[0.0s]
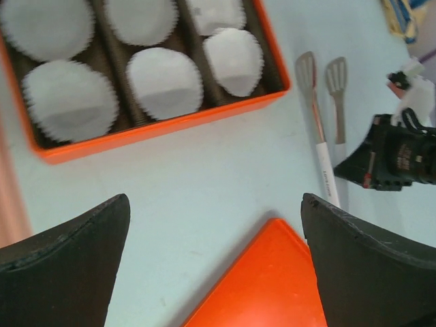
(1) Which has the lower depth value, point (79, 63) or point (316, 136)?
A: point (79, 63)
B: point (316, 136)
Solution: A
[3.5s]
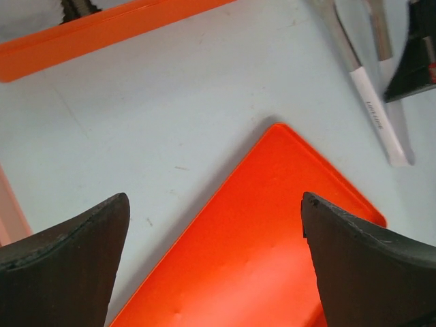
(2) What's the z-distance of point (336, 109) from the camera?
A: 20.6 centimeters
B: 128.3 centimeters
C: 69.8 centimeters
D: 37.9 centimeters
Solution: D
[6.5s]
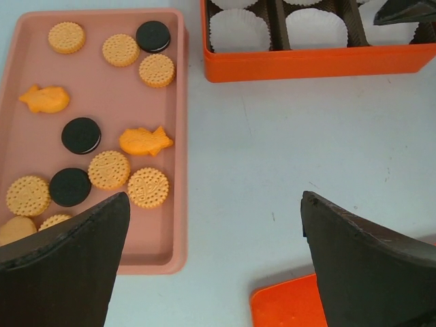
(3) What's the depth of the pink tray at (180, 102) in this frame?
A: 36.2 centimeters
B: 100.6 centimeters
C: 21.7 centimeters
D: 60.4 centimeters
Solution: A
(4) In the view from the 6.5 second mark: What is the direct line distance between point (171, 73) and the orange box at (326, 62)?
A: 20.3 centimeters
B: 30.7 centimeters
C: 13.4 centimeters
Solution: A
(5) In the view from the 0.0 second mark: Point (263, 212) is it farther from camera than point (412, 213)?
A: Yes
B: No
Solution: B
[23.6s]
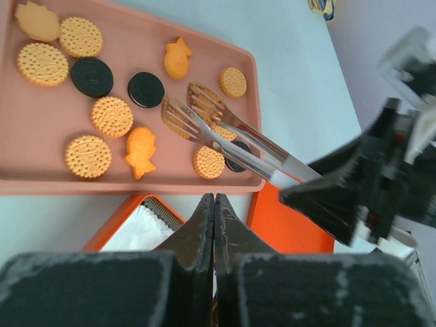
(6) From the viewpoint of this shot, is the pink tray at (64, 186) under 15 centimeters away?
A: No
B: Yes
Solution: A
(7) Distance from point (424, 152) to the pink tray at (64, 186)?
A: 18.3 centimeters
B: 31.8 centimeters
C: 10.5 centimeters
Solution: B
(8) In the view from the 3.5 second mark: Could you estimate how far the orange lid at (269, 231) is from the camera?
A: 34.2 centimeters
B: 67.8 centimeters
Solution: A
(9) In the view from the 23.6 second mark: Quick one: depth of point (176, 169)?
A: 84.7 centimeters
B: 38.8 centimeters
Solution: B
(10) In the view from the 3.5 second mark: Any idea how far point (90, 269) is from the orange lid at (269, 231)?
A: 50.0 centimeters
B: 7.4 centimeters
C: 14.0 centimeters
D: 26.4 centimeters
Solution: D
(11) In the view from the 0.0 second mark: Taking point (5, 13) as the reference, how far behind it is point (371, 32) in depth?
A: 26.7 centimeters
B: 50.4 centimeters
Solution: A
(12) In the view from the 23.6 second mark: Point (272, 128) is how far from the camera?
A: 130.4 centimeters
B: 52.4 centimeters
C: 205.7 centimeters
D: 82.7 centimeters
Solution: B
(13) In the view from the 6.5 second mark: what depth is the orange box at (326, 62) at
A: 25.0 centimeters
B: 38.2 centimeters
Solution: B
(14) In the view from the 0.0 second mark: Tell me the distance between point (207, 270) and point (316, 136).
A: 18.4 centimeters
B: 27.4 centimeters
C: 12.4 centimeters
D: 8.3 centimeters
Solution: B
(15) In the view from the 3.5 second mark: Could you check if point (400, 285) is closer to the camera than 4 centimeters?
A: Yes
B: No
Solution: B
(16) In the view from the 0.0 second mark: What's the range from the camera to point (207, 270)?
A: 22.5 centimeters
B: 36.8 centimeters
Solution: B
